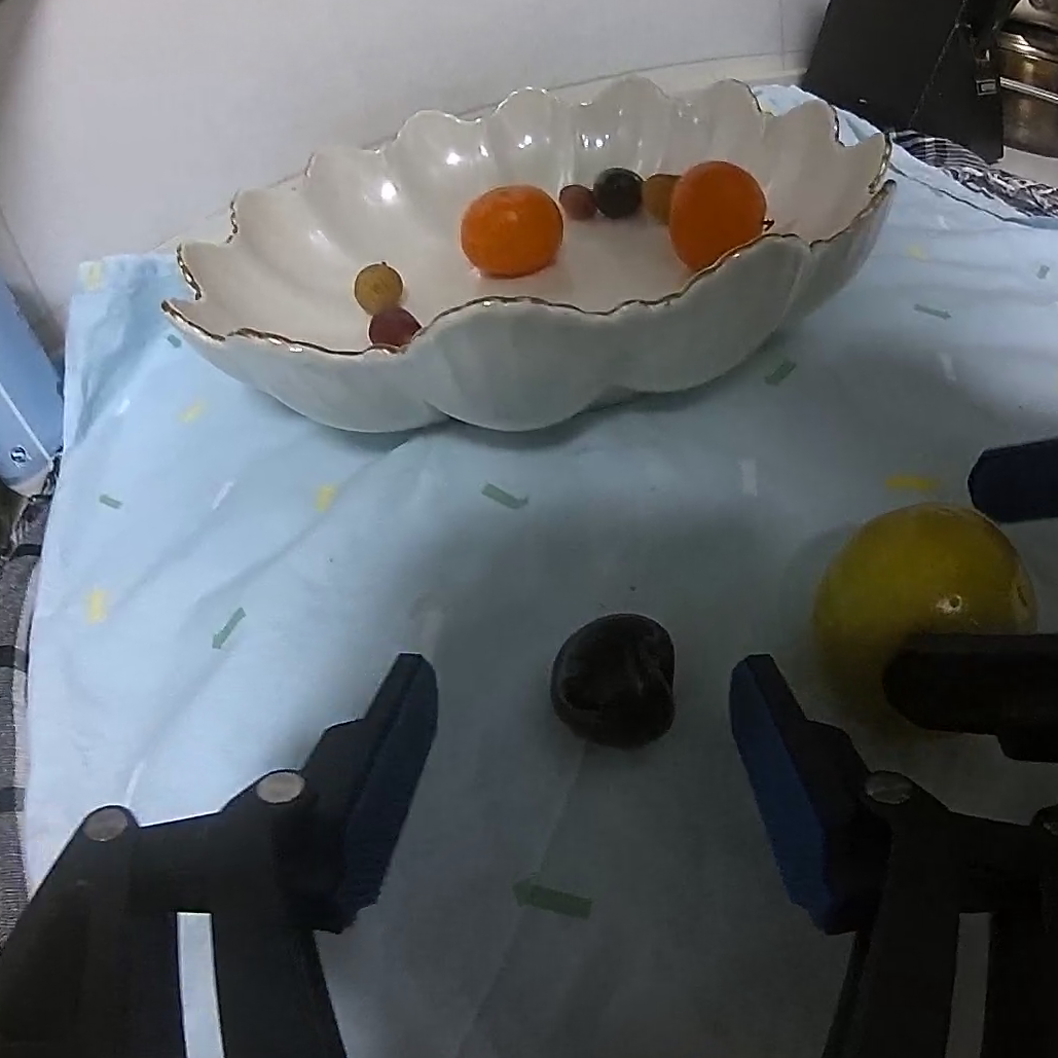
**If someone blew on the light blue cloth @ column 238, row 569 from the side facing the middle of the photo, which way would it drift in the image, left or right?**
left

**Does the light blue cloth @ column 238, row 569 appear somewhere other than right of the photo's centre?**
yes

